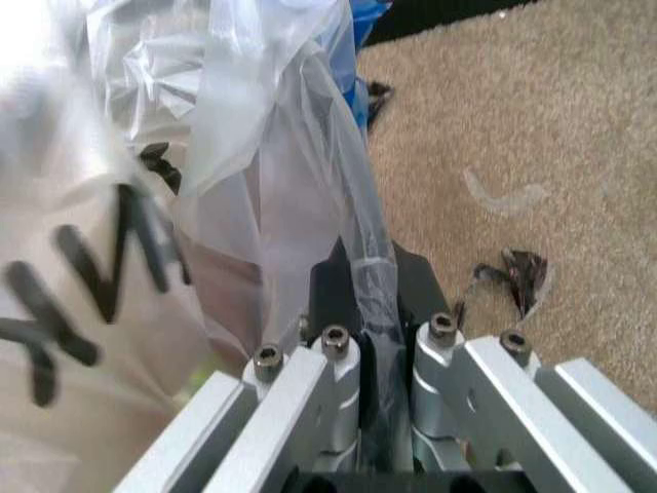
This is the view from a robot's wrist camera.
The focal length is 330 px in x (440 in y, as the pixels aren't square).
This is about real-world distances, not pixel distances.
Point (501, 425) lies at a distance from point (539, 112) of about 35.4 centimetres.
A straight line from point (620, 273) to point (414, 186) would be 19.2 centimetres long.
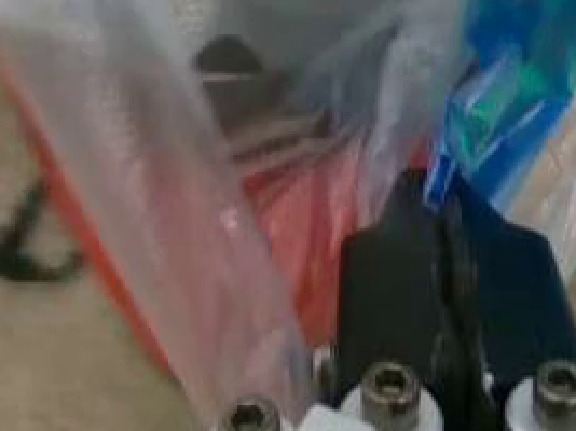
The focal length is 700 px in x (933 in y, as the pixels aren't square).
Point (72, 408) lies at a distance from point (488, 274) of about 35.6 centimetres.
A straight line from point (443, 235) to point (55, 369) would be 35.6 centimetres long.
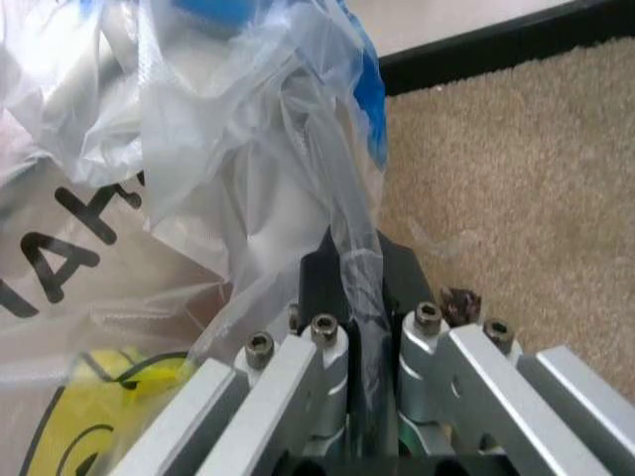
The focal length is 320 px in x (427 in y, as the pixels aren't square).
Point (626, 216) lies at a distance from point (456, 93) of about 20.3 centimetres.
A straight line from point (398, 30) to point (551, 65) would be 18.5 centimetres long.
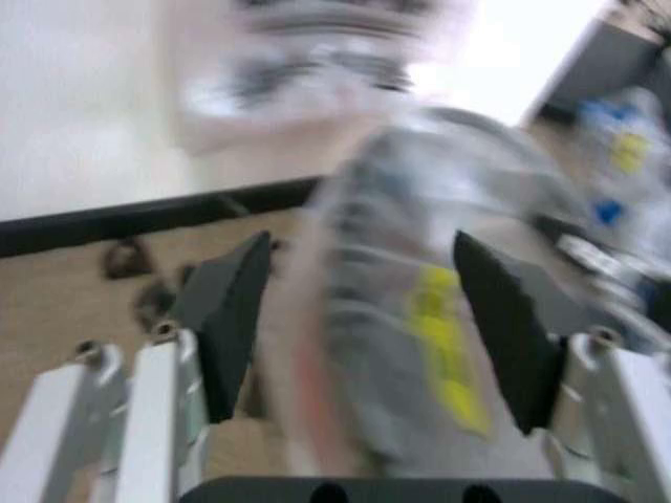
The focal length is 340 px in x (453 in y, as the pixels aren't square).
Point (187, 190) lies at a distance from point (182, 92) of about 20.3 centimetres.
A straight line from point (467, 44) to point (531, 226) would be 31.0 centimetres long.
